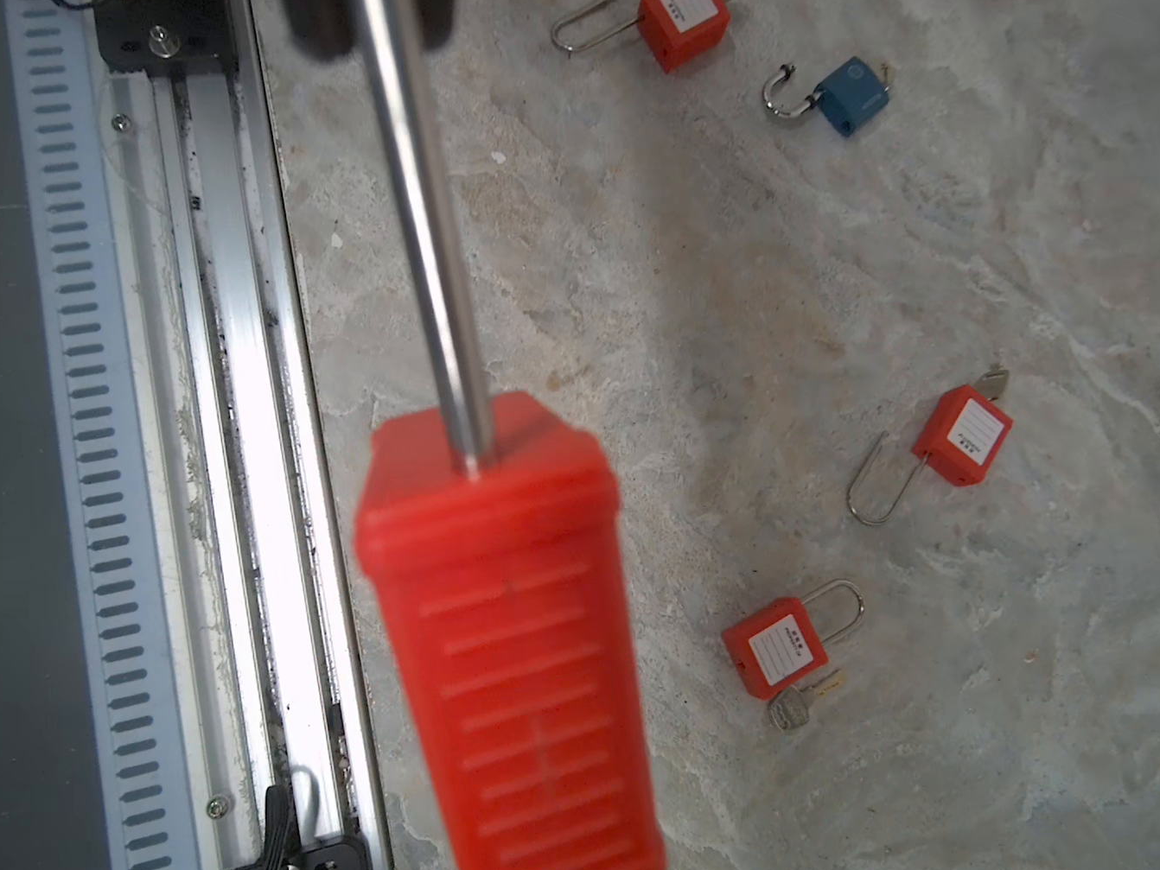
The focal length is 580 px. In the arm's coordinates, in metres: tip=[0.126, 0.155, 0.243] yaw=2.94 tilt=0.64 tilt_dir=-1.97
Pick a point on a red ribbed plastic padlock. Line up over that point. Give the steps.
Red ribbed plastic padlock: pixel (517, 701)
Going straight down, the gripper lands at: (546, 848)
Error right in the picture ≈ -0.009 m
Error up in the picture ≈ 0.027 m
Picture right, in the arm's axes = (cos(yaw), sin(yaw)) = (cos(2.94), sin(2.94)) = (-0.980, 0.200)
Picture up, in the arm's axes = (-sin(yaw), cos(yaw)) = (-0.200, -0.980)
Move = error right × picture right + error up × picture up = -0.009 × (-0.980, 0.200) + 0.027 × (-0.200, -0.980) = (0.003, -0.028) m
New position = tip + move = (0.126, 0.155) + (0.003, -0.028) = (0.129, 0.127) m
Length of the move = √(0.003² + (-0.028)²) = 0.028 m
Lined up already (within 0.02 m)? 0.028 ≥ 0.02, so no
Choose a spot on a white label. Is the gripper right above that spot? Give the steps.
White label: pixel (776, 651)
Going straight down, the gripper lands at: (546, 848)
Error right in the picture ≈ 0.162 m
Error up in the picture ≈ 0.015 m
Picture right, in the arm's axes = (cos(yaw), sin(yaw)) = (cos(2.94), sin(2.94)) = (-0.980, 0.200)
Picture up, in the arm's axes = (-sin(yaw), cos(yaw)) = (-0.200, -0.980)
Move = error right × picture right + error up × picture up = 0.162 × (-0.980, 0.200) + 0.015 × (-0.200, -0.980) = (-0.162, 0.018) m
New position = tip + move = (0.126, 0.155) + (-0.162, 0.018) = (-0.036, 0.173) m
Length of the move = √((-0.162)² + 0.018²) = 0.163 m
Lined up (within 0.02 m)? 0.163 ≥ 0.02, so no
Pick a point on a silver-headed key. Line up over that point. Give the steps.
Silver-headed key: pixel (793, 708)
Going straight down, the gripper lands at: (546, 848)
Error right in the picture ≈ 0.183 m
Error up in the picture ≈ -0.018 m, after correcting for the viewing angle (in raw pixels, the point is above the landing spot)
Picture right, in the arm's axes = (cos(yaw), sin(yaw)) = (cos(2.94), sin(2.94)) = (-0.980, 0.200)
Picture up, in the arm's axes = (-sin(yaw), cos(yaw)) = (-0.200, -0.980)
Move = error right × picture right + error up × picture up = 0.183 × (-0.980, 0.200) + (-0.018) × (-0.200, -0.980) = (-0.176, 0.054) m
New position = tip + move = (0.126, 0.155) + (-0.176, 0.054) = (-0.050, 0.209) m
Length of the move = √((-0.176)² + 0.054²) = 0.184 m
Lined up already (within 0.02 m)? 0.184 ≥ 0.02, so no
